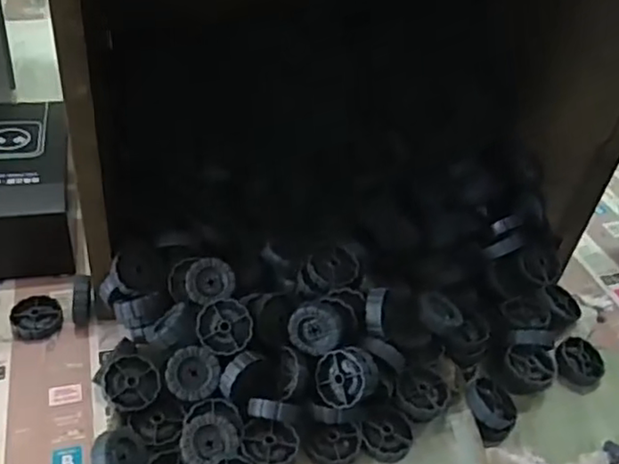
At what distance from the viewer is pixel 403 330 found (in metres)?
0.490

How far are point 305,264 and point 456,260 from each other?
0.141 m

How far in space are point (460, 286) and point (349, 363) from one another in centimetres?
14.4

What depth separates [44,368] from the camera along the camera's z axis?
0.489 m

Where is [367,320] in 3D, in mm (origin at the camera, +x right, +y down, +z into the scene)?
(42, 65, 471)

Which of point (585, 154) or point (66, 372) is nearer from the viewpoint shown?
point (66, 372)

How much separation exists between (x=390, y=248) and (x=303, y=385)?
16.3 cm

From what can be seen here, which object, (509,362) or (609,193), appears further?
(609,193)

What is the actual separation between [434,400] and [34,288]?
346 millimetres

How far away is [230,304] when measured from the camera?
1.506 ft

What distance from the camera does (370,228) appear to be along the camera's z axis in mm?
576

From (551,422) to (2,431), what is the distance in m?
0.405

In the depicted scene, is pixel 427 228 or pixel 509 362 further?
pixel 427 228

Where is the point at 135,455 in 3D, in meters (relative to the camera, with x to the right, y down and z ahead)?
(-0.115, 0.147, 0.420)

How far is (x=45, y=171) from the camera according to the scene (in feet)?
1.791

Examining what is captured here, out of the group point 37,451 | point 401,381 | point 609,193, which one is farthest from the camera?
point 609,193

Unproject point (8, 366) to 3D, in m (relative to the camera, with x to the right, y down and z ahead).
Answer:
(-0.231, 0.103, 0.486)

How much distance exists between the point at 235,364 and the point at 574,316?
1.013 ft

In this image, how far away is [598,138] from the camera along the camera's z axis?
0.531m

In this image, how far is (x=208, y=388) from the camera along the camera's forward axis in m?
0.447

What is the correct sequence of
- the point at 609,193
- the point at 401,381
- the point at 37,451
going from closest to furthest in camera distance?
1. the point at 37,451
2. the point at 401,381
3. the point at 609,193

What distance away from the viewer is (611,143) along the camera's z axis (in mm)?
523

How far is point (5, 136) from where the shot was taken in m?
0.578
